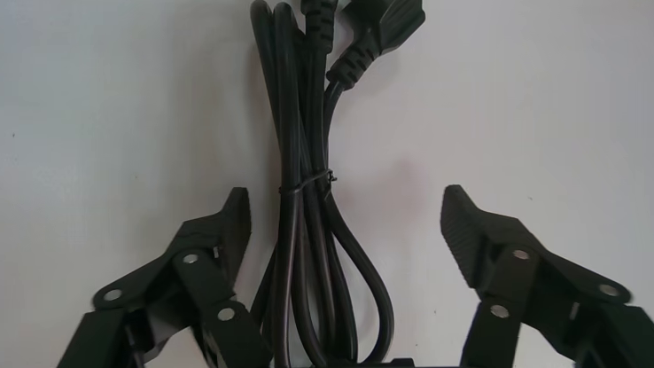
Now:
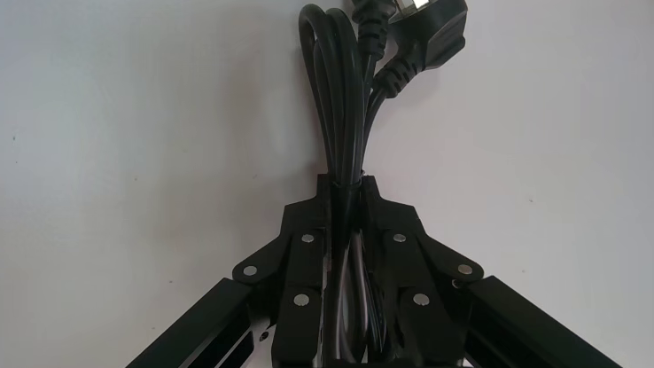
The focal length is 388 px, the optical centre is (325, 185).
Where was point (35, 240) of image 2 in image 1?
[35, 239]
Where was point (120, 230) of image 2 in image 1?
[121, 230]
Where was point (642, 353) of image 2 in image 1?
hidden
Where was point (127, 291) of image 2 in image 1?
hidden
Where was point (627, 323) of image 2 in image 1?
hidden
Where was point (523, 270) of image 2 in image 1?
hidden
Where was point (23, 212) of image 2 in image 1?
[23, 211]
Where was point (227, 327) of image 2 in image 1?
on the gripper
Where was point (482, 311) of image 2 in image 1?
on the gripper
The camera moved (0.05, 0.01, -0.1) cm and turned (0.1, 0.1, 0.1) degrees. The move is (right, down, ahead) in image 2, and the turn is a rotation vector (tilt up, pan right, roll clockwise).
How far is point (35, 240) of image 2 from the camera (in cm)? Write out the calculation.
In image 1: (35, 239)
Lens distortion: small
Without the rotation = (35, 239) rotated by (-0.1, -0.1, -0.1) degrees = (34, 240)
Disparity in x = 34 - 35 = -1 px, too small to triangulate
Depth ~ 13.5 cm
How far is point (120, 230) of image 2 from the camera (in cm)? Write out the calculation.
In image 1: (121, 230)
Lens distortion: small
Without the rotation = (121, 230) rotated by (-0.1, -0.1, -0.1) degrees = (120, 231)
Disparity in y = 231 - 230 = 1 px, too small to triangulate
Depth ~ 14.6 cm
